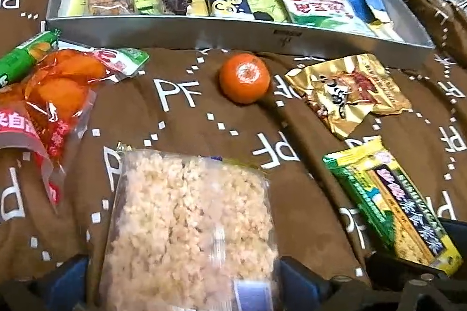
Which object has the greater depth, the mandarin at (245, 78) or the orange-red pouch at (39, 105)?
mandarin
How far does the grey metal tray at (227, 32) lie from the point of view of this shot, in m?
0.25
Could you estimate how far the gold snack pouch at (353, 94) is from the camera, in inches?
9
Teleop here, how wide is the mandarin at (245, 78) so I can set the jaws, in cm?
4
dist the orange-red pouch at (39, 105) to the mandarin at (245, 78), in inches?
5
